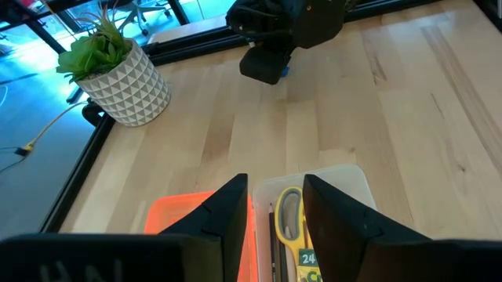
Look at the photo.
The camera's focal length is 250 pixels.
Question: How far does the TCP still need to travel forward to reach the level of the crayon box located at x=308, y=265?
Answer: In the pointing direction, the distance still to close between the jaws and the crayon box located at x=308, y=265 is 0.089 meters.

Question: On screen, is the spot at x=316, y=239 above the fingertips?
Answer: No.

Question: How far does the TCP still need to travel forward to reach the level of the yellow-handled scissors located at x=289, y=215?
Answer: In the pointing direction, the distance still to close between the jaws and the yellow-handled scissors located at x=289, y=215 is 0.163 meters.

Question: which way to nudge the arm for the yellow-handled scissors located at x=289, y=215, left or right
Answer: Horizontally, the yellow-handled scissors located at x=289, y=215 are offset from the gripper to the right.

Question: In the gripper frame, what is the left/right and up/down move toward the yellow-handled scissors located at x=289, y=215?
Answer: The in-plane displacement from the gripper axis to the yellow-handled scissors located at x=289, y=215 amounts to 0.034 meters right and 0.132 meters down.

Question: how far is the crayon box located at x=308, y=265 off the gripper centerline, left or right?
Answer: To line the gripper up with the crayon box located at x=308, y=265, it needs to move 0.042 meters right.

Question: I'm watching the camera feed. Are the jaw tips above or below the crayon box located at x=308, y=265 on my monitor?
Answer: In the shot, the jaw tips are above the crayon box located at x=308, y=265.

